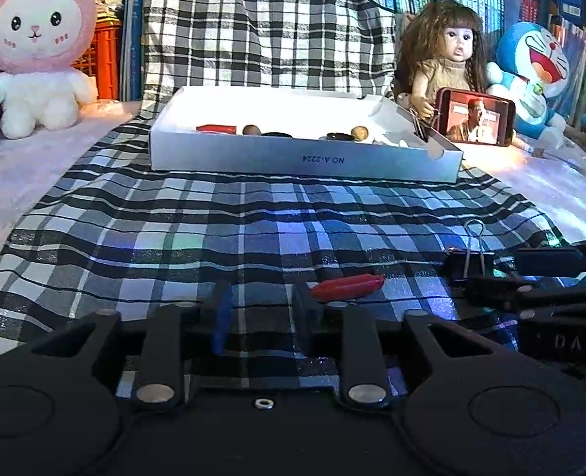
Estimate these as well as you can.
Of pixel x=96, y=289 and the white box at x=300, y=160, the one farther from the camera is the white box at x=300, y=160.
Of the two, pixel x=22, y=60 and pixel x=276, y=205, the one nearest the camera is pixel x=276, y=205.
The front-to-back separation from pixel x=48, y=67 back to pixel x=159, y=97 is 11 centimetres.
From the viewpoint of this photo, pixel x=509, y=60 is 53 centimetres away.
